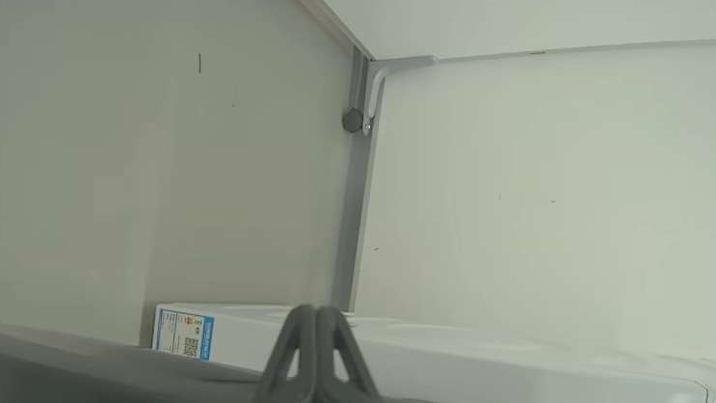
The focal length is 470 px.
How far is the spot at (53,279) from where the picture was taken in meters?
0.51 m

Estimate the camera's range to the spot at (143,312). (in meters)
0.63 m

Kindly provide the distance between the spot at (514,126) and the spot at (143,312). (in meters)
0.78 m

